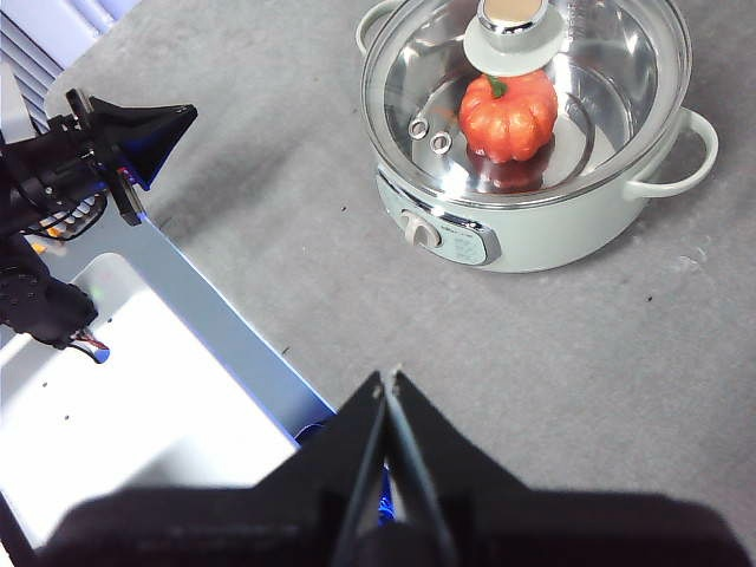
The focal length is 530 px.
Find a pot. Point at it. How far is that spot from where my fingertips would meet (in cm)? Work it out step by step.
Where the fingertips would meet: at (386, 384), depth: about 13.4 cm
Pot: at (554, 225), depth: about 38.2 cm
Ahead = object depth - fingertip depth = 38.2 - 13.4 = 24.8 cm
Right of the fingertips: about 12.0 cm
Down from the fingertips: about -6.7 cm
Straight-line distance = sqrt(ahead^2 + right^2 + down^2) = sqrt(24.8^2 + 12.0^2 + (-6.7)^2) = 28.4 cm
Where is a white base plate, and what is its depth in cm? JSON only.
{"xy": [130, 390], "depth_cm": 53.6}
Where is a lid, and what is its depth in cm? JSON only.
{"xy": [530, 102], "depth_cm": 42.2}
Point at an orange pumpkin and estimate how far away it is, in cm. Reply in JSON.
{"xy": [509, 113], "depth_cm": 42.5}
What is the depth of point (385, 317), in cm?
50.3
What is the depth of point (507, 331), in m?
0.471
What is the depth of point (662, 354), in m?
0.434
